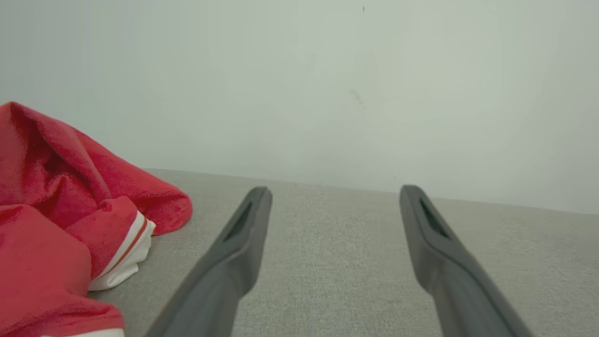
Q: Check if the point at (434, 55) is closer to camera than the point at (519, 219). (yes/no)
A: No
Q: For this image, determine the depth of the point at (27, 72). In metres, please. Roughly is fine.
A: 0.62 metres
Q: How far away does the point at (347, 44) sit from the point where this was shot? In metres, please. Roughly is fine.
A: 0.61 metres
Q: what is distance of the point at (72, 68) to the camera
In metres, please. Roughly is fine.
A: 0.62 metres
